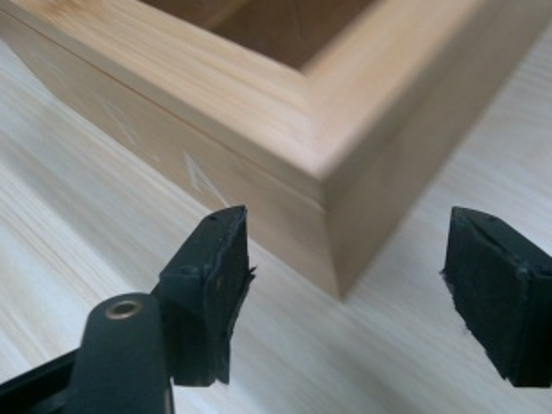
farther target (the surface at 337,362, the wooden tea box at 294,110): The surface at 337,362.
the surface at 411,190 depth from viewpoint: 15.4 centimeters.
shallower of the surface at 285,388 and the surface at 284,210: The surface at 284,210.
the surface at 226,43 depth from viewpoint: 11.5 centimeters.
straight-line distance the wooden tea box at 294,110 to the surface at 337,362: 9.7 centimeters.
